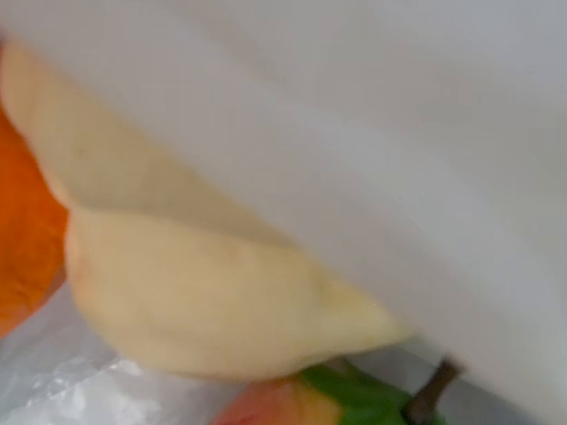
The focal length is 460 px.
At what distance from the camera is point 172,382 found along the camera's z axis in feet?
0.34

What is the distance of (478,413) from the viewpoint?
9.7 cm

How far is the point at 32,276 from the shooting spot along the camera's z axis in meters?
0.08

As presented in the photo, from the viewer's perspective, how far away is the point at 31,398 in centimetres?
10.8
